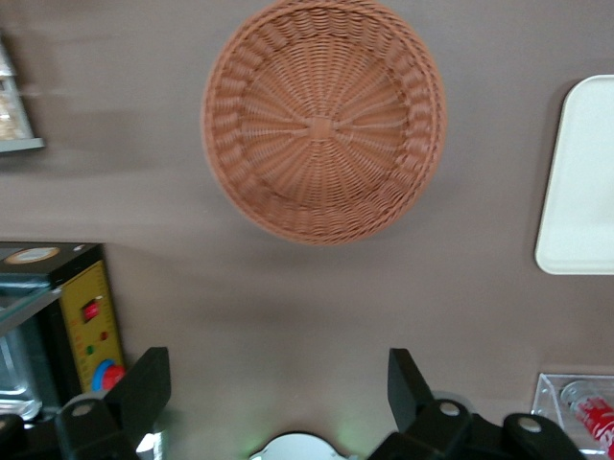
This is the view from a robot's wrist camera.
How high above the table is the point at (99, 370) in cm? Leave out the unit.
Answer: 7.0
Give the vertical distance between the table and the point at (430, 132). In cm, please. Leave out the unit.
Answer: 5.2
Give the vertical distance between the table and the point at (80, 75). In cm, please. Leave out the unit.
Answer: 0.0
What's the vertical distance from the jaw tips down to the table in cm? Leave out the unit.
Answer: 37.8
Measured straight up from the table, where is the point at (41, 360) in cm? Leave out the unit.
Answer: 14.0
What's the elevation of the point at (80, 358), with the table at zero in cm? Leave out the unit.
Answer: 10.0
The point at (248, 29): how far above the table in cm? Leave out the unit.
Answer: 5.3
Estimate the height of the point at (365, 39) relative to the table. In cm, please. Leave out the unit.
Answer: 2.1
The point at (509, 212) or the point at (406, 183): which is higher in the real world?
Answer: point at (406, 183)
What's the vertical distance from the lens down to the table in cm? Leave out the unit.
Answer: 51.5
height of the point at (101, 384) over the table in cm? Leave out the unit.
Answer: 7.5
